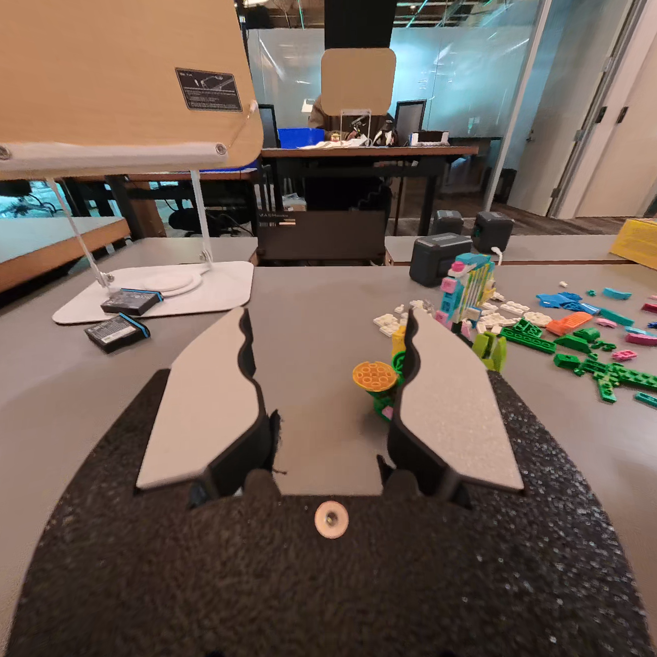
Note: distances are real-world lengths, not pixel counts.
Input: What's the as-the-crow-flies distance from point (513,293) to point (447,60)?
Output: 12.9 feet
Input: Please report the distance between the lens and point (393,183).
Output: 11.6 feet
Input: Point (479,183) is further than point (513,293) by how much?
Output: 11.1 feet
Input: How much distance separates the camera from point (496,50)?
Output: 9.5 feet
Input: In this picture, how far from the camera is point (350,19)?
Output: 3.7 feet
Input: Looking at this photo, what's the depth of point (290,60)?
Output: 9.5 feet
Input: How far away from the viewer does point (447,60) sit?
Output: 9.6 feet
